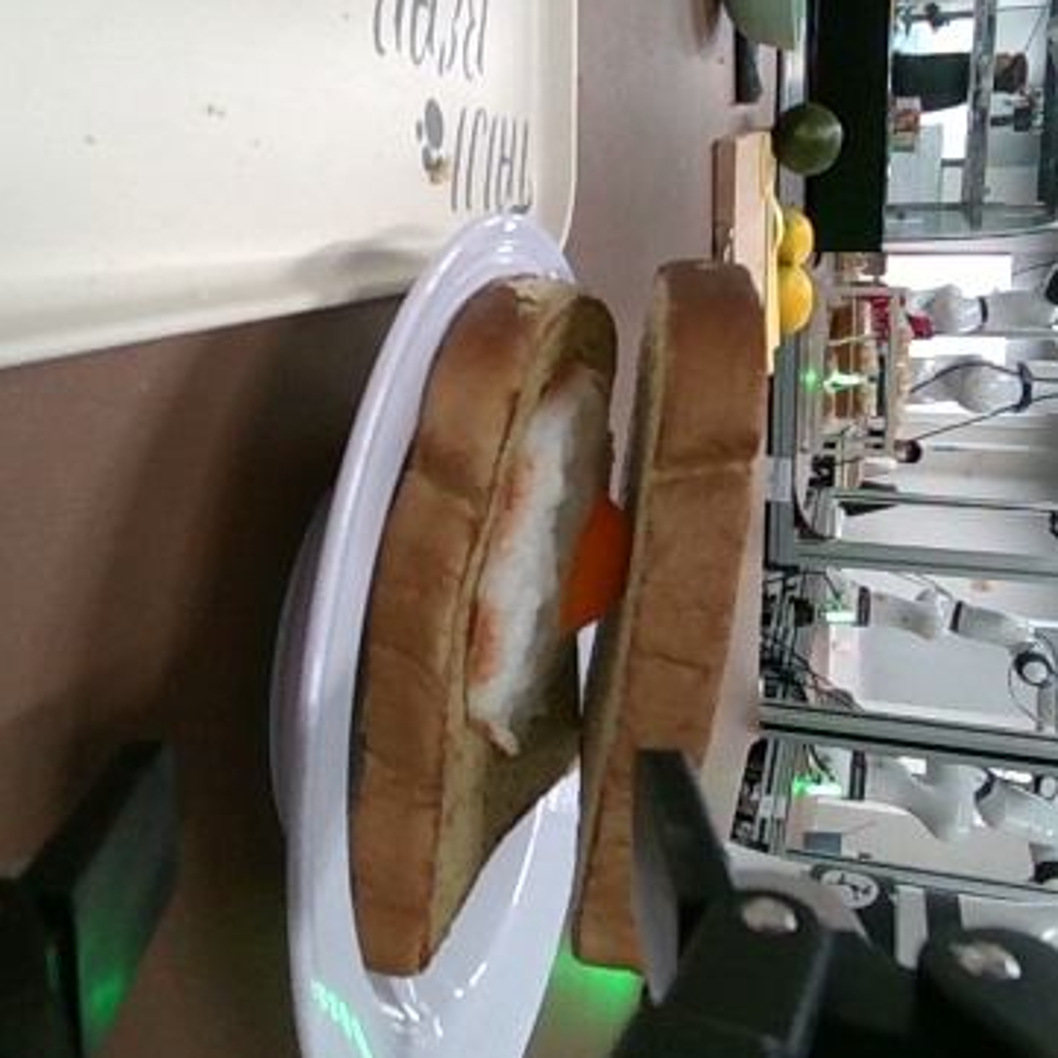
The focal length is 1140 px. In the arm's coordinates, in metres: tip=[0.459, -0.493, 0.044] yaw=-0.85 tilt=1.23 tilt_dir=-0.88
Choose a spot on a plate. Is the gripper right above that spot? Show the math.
Plate: pixel (312, 657)
Where the gripper would land: (299, 818)
Gap right in the picture ~ 0.006 m
Gap up in the picture ~ 0.023 m
Picture right, in the arm's axes = (cos(yaw), sin(yaw)) = (cos(-0.85), sin(-0.85)) = (0.660, -0.751)
Picture up, in the arm's axes = (-sin(yaw), cos(yaw)) = (0.751, 0.660)
Move = gap right * picture right + gap up * picture up = 0.006 * (0.660, -0.751) + 0.023 * (0.751, 0.660) = (0.021, 0.011) m
New position = tip + move = (0.459, -0.493) + (0.021, 0.011) = (0.480, -0.482) m
Distance to move = sqrt(0.021**2 + 0.011**2) = 0.024 m
Lined up (within 0.02 m)? 0.024 >= 0.02, so no
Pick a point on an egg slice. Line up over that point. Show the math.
Egg slice: pixel (529, 561)
Where the gripper would land: (299, 818)
Gap right in the picture ~ 0.082 m
Gap up in the picture ~ 0.019 m
Picture right, in the arm's axes = (cos(yaw), sin(yaw)) = (cos(-0.85), sin(-0.85)) = (0.660, -0.751)
Picture up, in the arm's axes = (-sin(yaw), cos(yaw)) = (0.751, 0.660)
Move = gap right * picture right + gap up * picture up = 0.082 * (0.660, -0.751) + 0.019 * (0.751, 0.660) = (0.068, -0.049) m
New position = tip + move = (0.459, -0.493) + (0.068, -0.049) = (0.527, -0.542) m
Distance to move = sqrt(0.068**2 + (-0.049)**2) = 0.084 m
Lined up before moving (within 0.02 m)? 0.084 >= 0.02, so no
